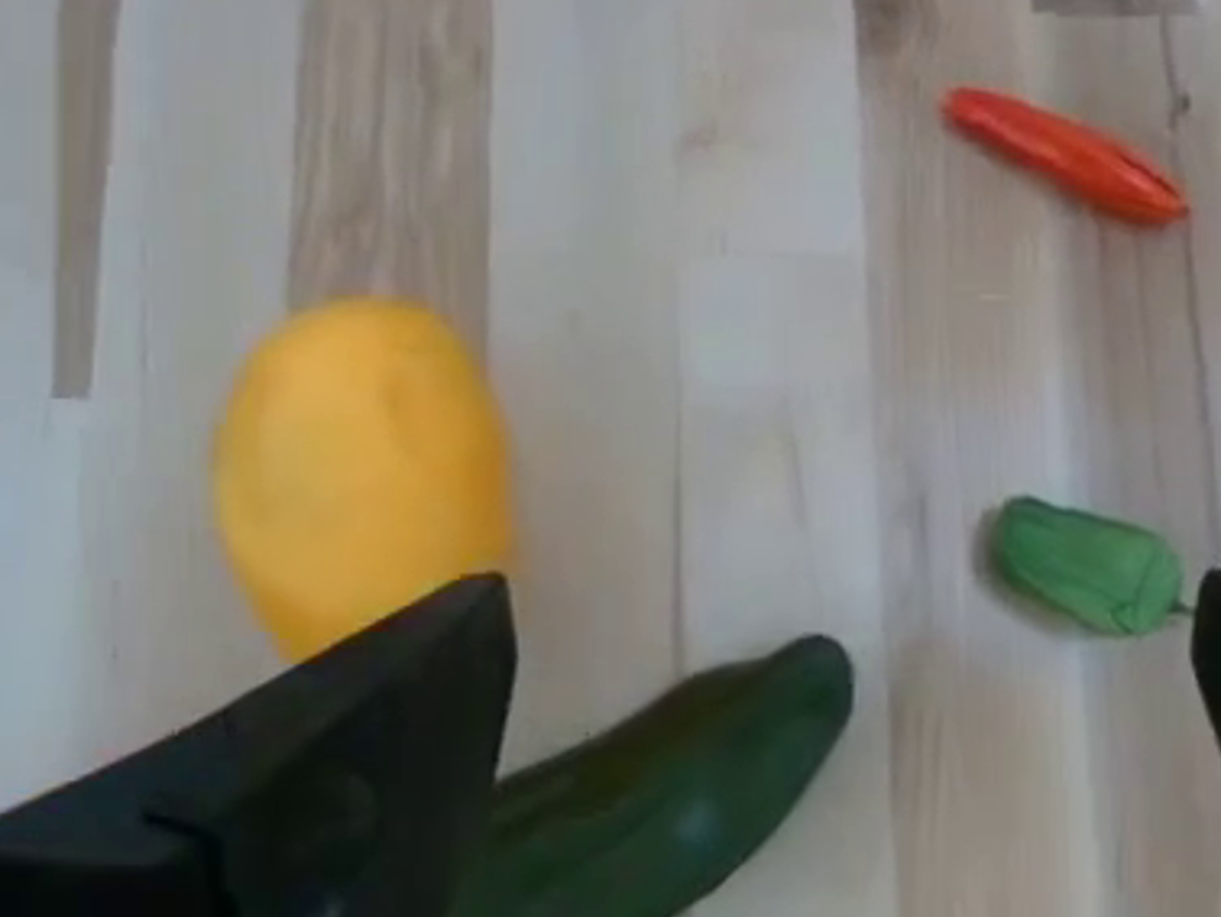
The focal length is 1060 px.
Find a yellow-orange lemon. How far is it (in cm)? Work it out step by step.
Location: (361, 442)
Endpoints: (219, 523), (494, 399)
Span in the image = sqrt((494 - 219)^2 + (523 - 399)^2) = 302 px
Physical span ≈ 5.3 cm
Distance from the camera = focal length * physical span / span in the image = 1060 * 5.3 / 302 = 18.6 cm
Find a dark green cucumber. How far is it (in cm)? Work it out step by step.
Location: (626, 824)
Endpoints: (573, 750), (681, 911)
Span in the image = sqrt((681 - 573)^2 + (911 - 750)^2) = 194 px
Physical span ≈ 3.8 cm
Distance from the camera = focal length * physical span / span in the image = 1060 * 3.8 / 194 = 20.8 cm
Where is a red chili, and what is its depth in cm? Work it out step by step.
Location: (1080, 157)
Endpoints: (959, 90), (1182, 216)
Span in the image = sqrt((1182 - 959)^2 + (216 - 90)^2) = 256 px
Physical span ≈ 5.8 cm
Distance from the camera = focal length * physical span / span in the image = 1060 * 5.8 / 256 = 24.0 cm
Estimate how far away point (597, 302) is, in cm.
24.2
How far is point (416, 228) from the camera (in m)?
0.245
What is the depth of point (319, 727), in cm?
7.2
